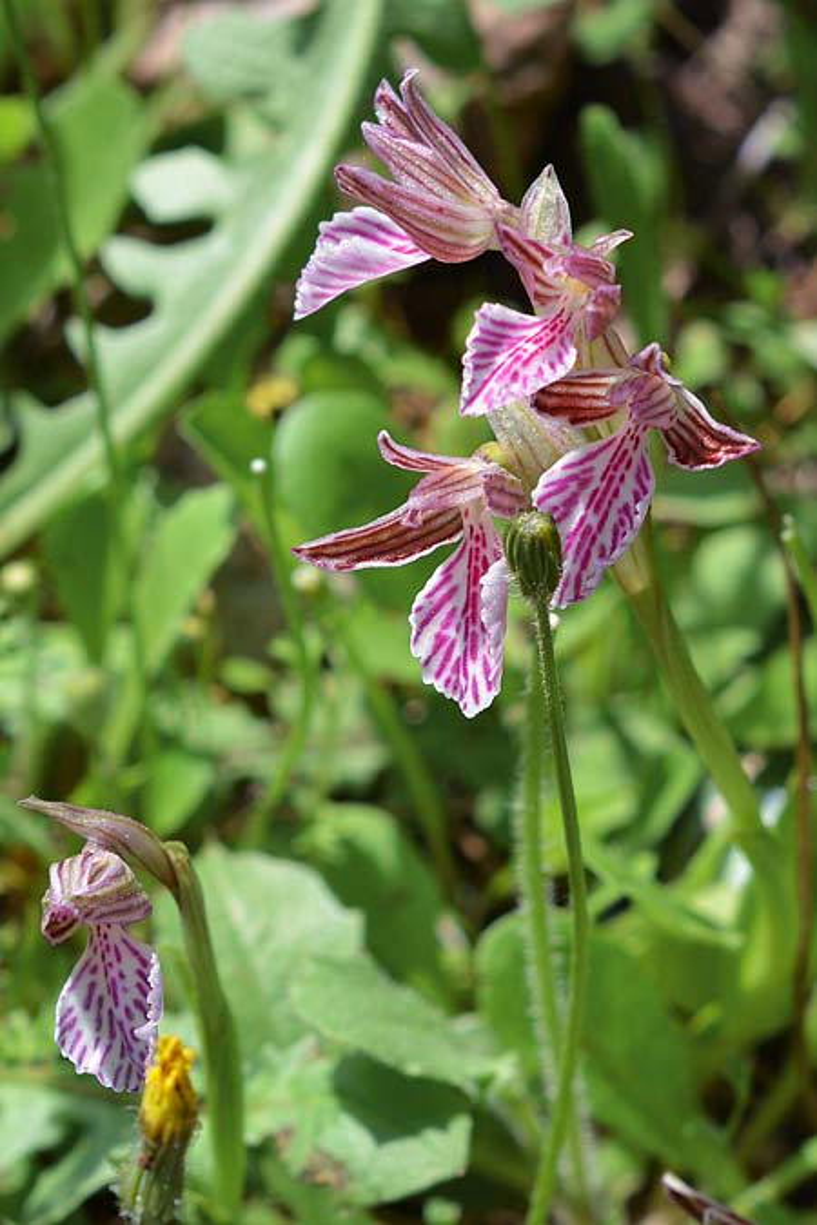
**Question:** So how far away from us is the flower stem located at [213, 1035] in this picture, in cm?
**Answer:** 22 centimeters.

